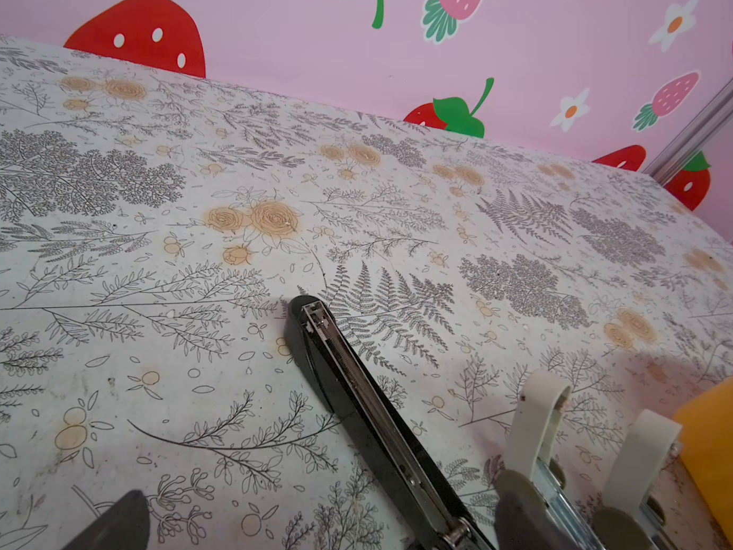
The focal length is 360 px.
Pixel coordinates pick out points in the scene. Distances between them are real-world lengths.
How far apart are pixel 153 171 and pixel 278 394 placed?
0.217m

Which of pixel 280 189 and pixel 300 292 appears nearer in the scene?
pixel 300 292

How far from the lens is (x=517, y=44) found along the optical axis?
55.6cm

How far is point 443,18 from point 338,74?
0.485 feet

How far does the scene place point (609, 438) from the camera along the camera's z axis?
0.274 metres

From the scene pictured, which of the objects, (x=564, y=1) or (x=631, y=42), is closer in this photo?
(x=564, y=1)

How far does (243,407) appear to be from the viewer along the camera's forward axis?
0.616 feet

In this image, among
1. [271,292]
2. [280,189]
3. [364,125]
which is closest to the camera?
[271,292]

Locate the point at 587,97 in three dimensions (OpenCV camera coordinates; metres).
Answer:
(0.349, -0.264, 0.645)

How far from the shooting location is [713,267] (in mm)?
553

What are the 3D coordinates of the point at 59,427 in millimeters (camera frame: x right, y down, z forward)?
(-148, 68, 149)

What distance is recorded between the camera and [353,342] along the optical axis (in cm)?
24.6

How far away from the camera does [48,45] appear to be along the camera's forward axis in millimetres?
366

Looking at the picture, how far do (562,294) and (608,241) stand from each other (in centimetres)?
17.4

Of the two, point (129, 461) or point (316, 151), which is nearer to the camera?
point (129, 461)

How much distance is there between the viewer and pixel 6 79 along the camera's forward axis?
30.4 cm

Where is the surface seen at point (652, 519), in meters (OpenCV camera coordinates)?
(0.160, 0.129, 0.210)

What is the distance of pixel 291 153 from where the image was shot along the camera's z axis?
38.3cm

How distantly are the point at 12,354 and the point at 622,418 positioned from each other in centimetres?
40.7

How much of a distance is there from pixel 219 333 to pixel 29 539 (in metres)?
0.121

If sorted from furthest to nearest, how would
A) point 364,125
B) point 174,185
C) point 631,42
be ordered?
point 631,42 > point 364,125 > point 174,185

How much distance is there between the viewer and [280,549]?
15.2cm

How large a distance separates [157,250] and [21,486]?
148 millimetres
